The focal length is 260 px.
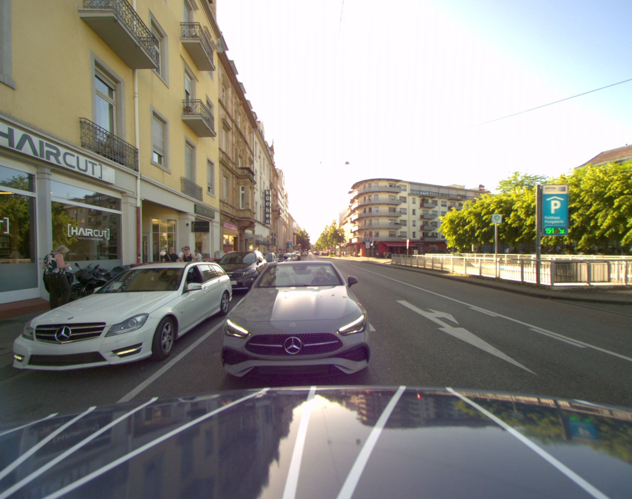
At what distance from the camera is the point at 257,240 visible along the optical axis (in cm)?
3252

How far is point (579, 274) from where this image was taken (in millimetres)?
9580

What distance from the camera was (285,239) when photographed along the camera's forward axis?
68.2 m

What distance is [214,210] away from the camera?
17.8 meters

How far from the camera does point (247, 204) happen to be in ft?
78.0

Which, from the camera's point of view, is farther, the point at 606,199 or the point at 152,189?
the point at 606,199

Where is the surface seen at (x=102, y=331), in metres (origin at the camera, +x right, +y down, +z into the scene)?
(-2.73, 1.05, 3.33)

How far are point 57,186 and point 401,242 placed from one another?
6150 centimetres

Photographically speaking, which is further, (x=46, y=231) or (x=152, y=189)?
(x=152, y=189)

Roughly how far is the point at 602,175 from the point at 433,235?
4970cm

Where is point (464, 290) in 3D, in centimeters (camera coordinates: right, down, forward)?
(630, 174, 1127)

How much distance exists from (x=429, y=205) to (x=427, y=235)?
7.53m

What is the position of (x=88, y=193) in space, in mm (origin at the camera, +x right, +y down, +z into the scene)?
(-7083, -1733, 8160)

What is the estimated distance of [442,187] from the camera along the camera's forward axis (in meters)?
69.2

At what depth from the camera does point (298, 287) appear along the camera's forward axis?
6.08 m

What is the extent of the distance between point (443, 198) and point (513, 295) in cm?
6619

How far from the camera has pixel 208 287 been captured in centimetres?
592

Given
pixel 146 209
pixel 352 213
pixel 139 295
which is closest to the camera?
pixel 139 295

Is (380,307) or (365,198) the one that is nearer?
(380,307)

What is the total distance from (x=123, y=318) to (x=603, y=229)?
25.7 metres

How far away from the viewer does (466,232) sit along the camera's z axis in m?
31.1

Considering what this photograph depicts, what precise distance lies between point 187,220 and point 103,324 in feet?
38.8

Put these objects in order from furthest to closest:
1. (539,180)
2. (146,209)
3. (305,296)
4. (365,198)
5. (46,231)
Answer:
(365,198), (539,180), (146,209), (46,231), (305,296)
